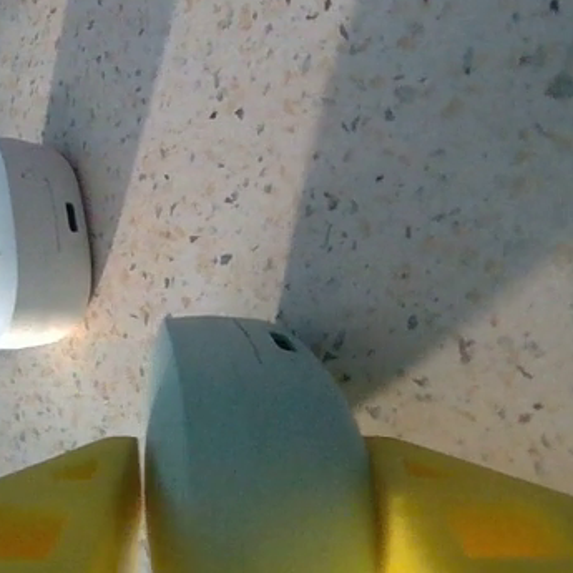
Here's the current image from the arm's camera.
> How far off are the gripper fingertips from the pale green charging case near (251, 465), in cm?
approx 1.7 cm
